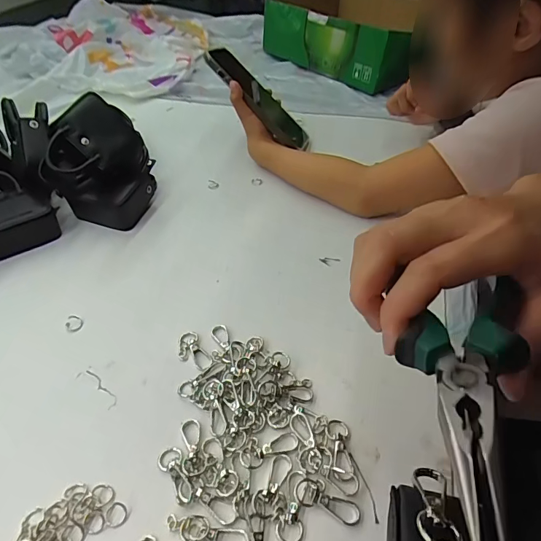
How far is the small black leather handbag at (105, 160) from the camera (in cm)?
44.3
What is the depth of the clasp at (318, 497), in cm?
24.8
